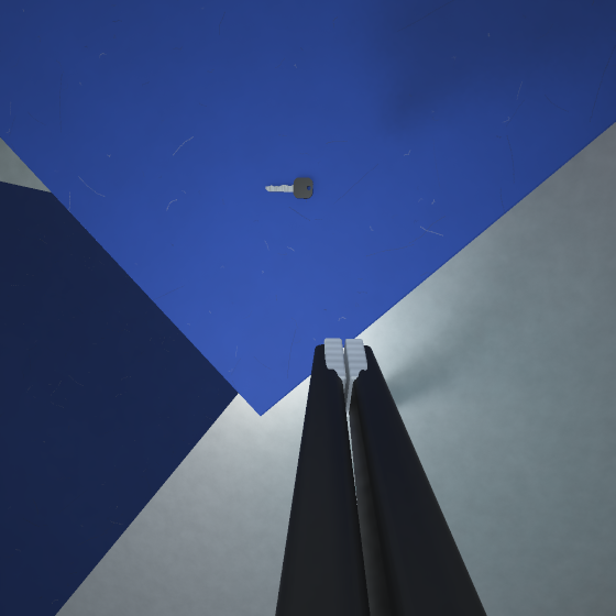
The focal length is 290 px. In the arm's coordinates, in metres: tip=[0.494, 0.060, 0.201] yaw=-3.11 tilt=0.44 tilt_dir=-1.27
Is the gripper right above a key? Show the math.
Key: at (295, 188)
Going straight down, the gripper lands at: (347, 290)
Offset right in the image ≈ -0.053 m
Offset up in the image ≈ 0.097 m
Image right, in the arm's axes = (cos(yaw), sin(yaw)) = (cos(-3.11), sin(-3.11)) = (-1.000, -0.032)
Image up, in the arm's axes = (-sin(yaw), cos(yaw)) = (0.032, -1.000)
Move = offset right * image right + offset up * image up = -0.053 * (-1.000, -0.032) + 0.097 * (0.032, -1.000) = (0.056, -0.095) m
Goal = tip + move = (0.494, 0.060) + (0.056, -0.095) = (0.550, -0.035) m
Length of the move = sqrt(0.056^2 + (-0.095)^2) = 0.110 m
Lined up (within 0.02 m)? 0.110 >= 0.02, so no
